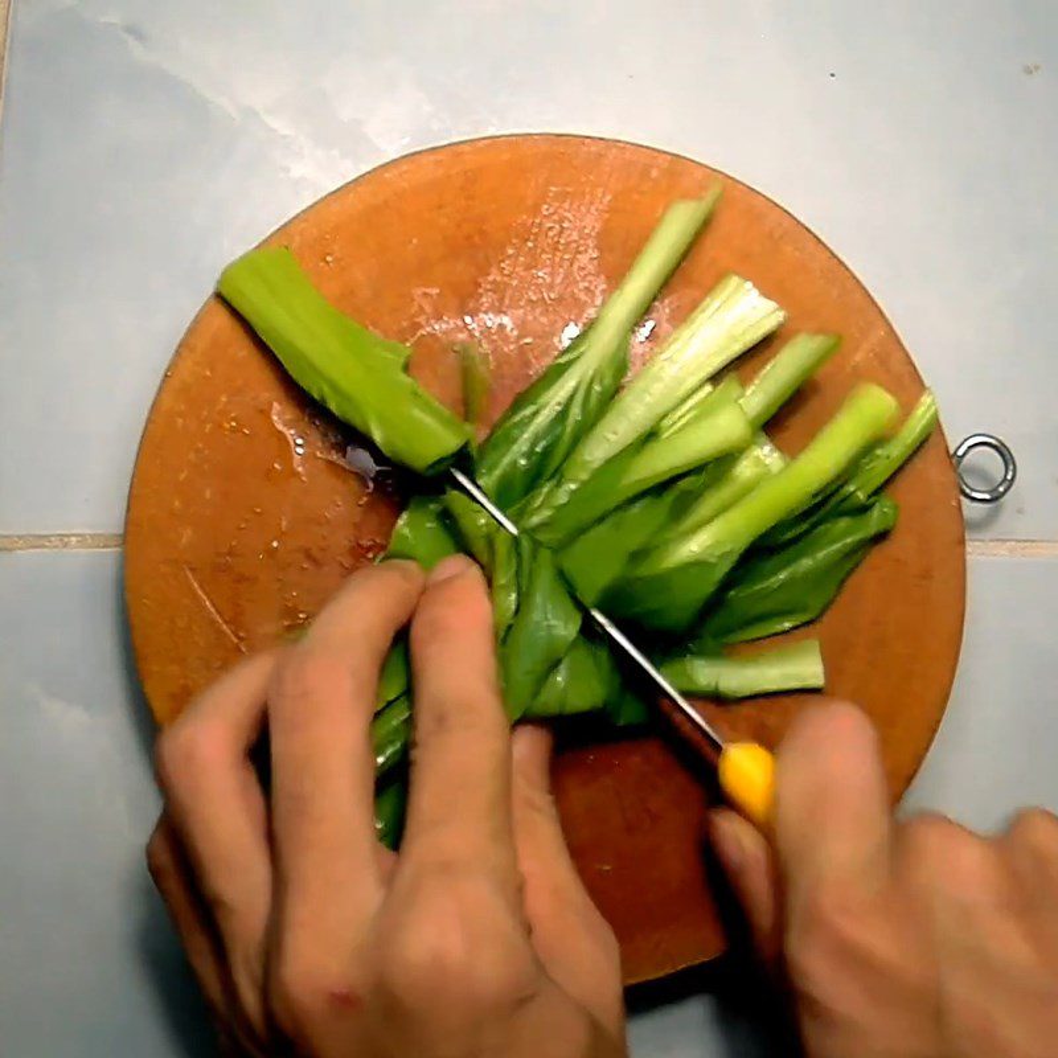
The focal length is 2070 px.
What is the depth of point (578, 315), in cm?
57.9
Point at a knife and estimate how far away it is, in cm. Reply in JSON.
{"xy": [729, 755], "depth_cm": 54.2}
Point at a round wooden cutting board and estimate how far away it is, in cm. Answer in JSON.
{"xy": [516, 295], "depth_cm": 57.8}
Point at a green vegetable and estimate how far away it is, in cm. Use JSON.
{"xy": [582, 370], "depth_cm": 56.5}
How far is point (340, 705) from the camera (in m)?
0.496
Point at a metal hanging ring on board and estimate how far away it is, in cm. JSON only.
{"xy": [1004, 459], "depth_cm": 63.5}
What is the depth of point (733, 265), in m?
0.584
